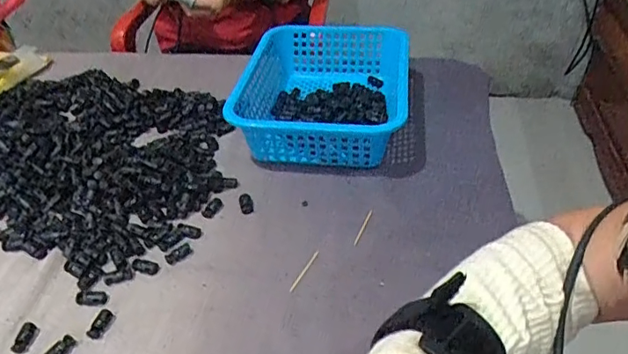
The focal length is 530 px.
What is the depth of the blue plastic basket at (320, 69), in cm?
72.4
